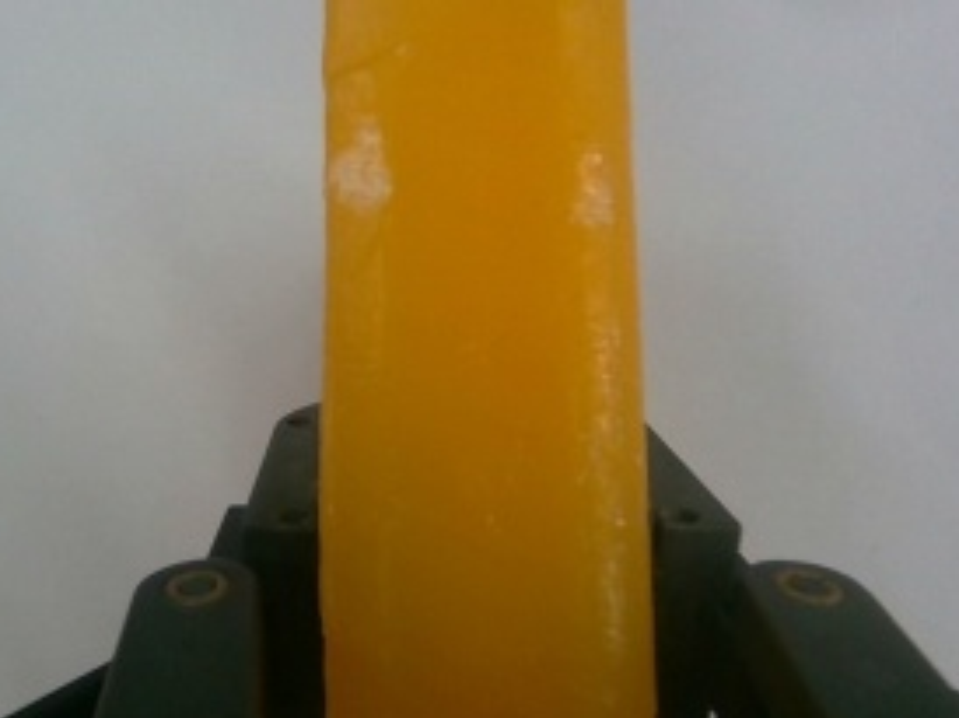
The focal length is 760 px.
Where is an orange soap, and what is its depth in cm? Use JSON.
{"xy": [481, 460], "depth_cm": 6.9}
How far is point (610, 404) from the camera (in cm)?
7.0
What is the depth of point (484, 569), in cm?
6.9
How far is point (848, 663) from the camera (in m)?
0.06
